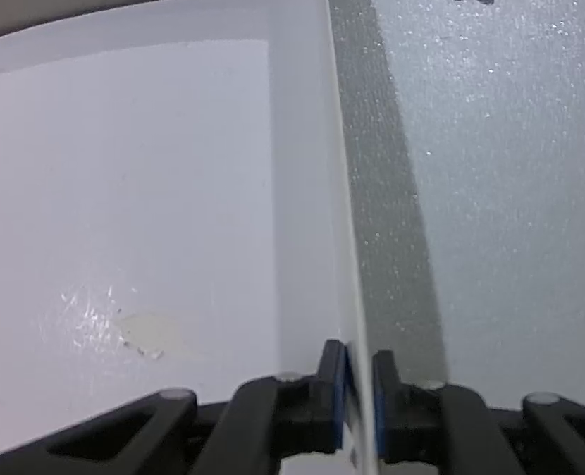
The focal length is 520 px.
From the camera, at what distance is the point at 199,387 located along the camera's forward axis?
16.9cm

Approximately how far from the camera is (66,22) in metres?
0.287

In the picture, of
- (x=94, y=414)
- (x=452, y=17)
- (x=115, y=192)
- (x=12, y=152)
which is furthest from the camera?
(x=452, y=17)

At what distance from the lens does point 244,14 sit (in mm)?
270

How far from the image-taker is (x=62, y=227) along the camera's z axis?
208mm

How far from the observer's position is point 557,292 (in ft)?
0.573

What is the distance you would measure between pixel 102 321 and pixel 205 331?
0.041m

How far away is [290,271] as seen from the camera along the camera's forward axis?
0.618ft

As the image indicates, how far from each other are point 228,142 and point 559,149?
0.477ft

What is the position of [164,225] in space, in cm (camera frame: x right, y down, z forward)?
(-5.1, -0.5, 20.3)

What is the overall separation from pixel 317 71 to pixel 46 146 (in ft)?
0.447

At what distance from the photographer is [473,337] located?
0.170m

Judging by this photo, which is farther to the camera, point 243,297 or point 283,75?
point 283,75

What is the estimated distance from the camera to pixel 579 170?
0.661 ft

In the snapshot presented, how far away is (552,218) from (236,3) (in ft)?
0.668

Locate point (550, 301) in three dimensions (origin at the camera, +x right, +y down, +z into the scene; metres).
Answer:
(0.093, 0.024, 0.173)

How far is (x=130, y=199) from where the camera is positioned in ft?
0.694

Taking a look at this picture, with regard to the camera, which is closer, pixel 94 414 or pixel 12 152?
pixel 94 414

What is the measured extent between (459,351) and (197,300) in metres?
0.093

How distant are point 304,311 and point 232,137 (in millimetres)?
87

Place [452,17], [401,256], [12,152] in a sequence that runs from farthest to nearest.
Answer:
[452,17] > [12,152] > [401,256]

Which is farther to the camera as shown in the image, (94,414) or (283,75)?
(283,75)

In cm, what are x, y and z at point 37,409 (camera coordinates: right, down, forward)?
(-9.5, 6.2, 16.9)
